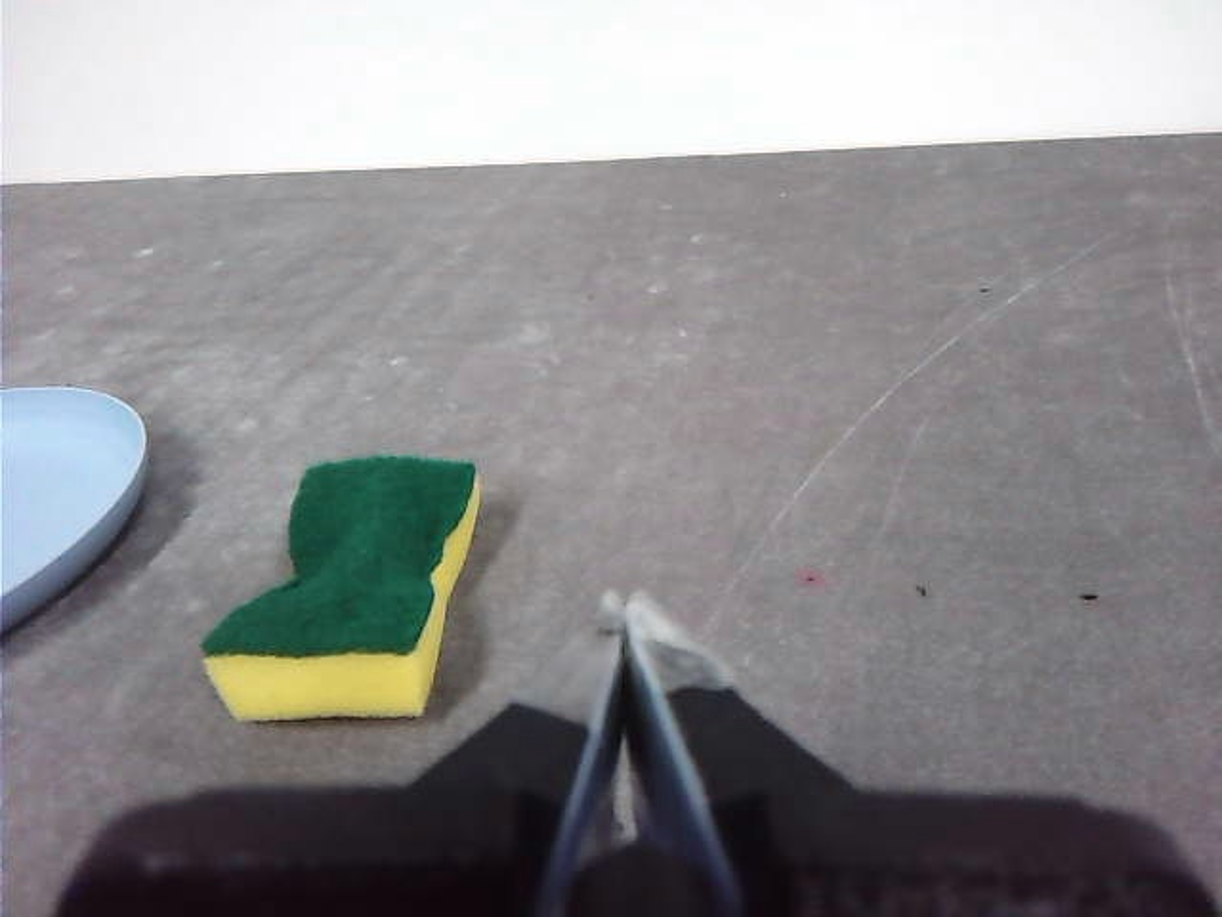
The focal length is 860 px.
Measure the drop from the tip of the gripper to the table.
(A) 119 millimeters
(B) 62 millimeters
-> A
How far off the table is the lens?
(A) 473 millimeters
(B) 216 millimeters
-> B
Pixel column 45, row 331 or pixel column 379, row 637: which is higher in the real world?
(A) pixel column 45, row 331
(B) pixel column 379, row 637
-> B
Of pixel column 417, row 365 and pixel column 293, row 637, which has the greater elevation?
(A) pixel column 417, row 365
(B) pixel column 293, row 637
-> B
